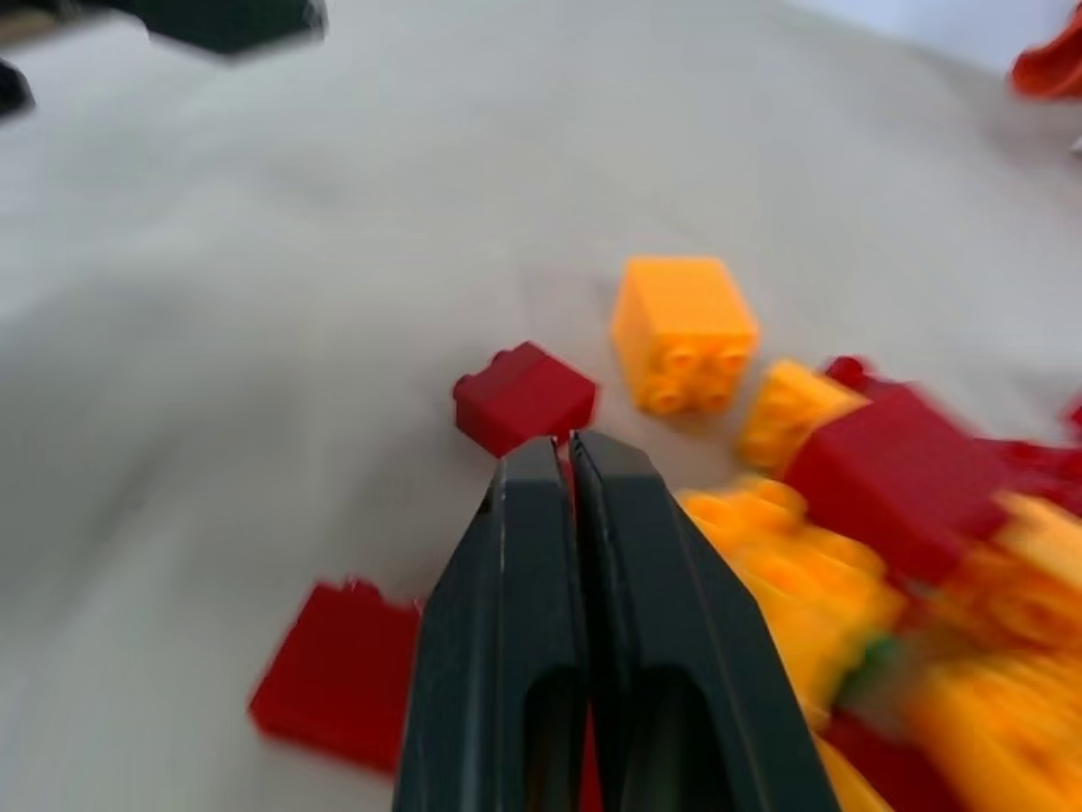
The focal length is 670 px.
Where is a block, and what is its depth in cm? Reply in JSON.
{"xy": [685, 330], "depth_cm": 18.5}
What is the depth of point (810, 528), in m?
0.146
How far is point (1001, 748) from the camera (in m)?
0.111
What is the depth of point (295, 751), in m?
0.129
